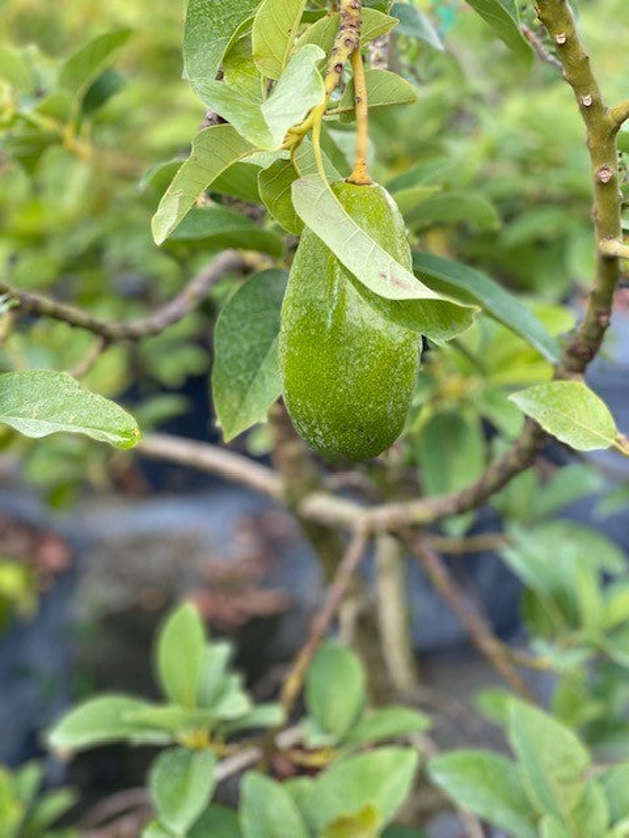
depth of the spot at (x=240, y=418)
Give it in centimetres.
85.7 centimeters
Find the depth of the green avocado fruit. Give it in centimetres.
67.9 centimeters
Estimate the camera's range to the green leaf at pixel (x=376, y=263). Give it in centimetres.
64.2 centimeters
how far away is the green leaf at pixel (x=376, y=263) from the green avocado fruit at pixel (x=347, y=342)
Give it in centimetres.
5.1 centimeters
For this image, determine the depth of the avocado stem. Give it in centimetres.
66.0 centimeters
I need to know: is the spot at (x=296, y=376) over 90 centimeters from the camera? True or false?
False
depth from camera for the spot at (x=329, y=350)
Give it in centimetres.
68.2 centimeters
